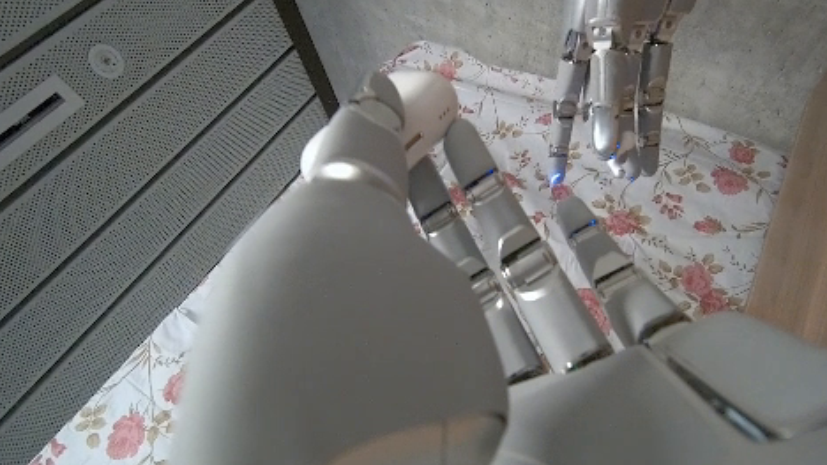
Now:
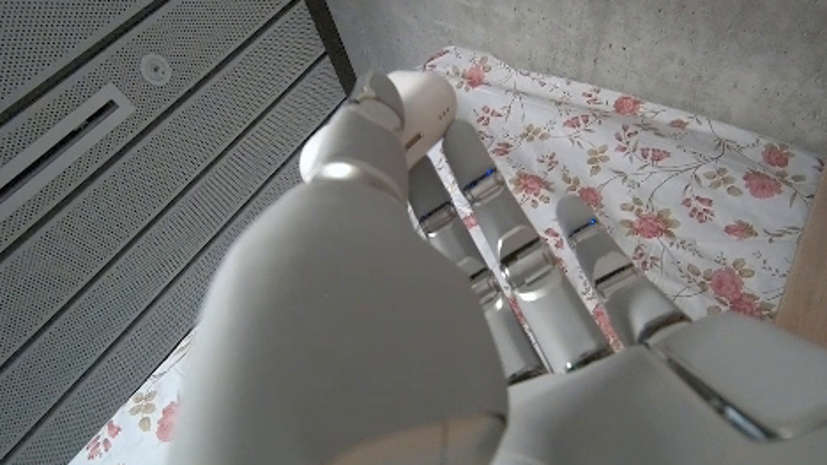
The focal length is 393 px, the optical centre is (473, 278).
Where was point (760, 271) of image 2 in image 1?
[729, 266]
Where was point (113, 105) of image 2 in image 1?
[59, 98]
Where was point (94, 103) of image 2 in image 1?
[36, 96]
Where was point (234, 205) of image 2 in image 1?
[197, 206]
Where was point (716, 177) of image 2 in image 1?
[685, 174]
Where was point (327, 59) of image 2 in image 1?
[295, 53]
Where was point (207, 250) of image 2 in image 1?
[168, 252]
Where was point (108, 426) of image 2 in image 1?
[52, 445]
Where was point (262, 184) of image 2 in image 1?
[229, 182]
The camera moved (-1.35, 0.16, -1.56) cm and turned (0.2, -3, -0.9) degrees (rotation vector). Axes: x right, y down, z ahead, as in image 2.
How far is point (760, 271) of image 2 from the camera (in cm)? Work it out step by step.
Same point in image 1: (729, 266)
Lens distortion: small
Without the rotation = (729, 266) rotated by (-0.2, 3, 0.9) degrees = (760, 271)
Disparity in x = 760 − 760 = 0 px, too small to triangulate
Depth ≈ 67.4 cm
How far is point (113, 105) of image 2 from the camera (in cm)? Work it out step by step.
Same point in image 1: (59, 98)
Lens distortion: small, but non-square pixels can throw off triangulation
Depth ≈ 104.8 cm
